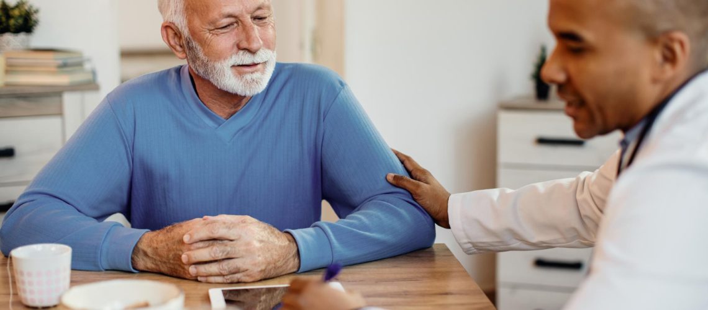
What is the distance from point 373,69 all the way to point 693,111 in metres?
2.59

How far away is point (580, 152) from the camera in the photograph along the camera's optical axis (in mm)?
2996

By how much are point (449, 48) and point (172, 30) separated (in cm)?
175

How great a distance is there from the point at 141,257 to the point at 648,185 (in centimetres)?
88

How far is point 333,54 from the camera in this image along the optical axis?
11.8 ft

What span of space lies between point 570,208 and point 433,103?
2.05 metres

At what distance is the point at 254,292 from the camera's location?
1.23 meters

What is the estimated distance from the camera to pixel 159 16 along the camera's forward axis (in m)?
5.21

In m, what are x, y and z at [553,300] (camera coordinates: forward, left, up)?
(3.11, -0.78, -0.57)

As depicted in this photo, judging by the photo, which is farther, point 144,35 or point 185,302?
point 144,35

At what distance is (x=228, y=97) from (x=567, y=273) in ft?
5.97

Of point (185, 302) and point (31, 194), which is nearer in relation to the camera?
point (185, 302)

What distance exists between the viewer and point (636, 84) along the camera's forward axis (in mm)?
913

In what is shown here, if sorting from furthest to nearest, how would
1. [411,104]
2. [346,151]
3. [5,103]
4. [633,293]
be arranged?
[411,104] → [5,103] → [346,151] → [633,293]

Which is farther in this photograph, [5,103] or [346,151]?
[5,103]

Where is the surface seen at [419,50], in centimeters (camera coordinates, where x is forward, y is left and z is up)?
(340, -28, 45)

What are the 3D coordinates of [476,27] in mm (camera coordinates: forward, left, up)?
(3387, -526, 547)

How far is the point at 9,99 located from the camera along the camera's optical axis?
9.14ft

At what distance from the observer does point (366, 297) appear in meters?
1.22

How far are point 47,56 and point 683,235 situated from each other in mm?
2549

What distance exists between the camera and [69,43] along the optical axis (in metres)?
3.11

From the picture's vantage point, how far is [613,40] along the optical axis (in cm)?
90

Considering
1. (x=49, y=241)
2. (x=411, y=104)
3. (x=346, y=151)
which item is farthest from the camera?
(x=411, y=104)
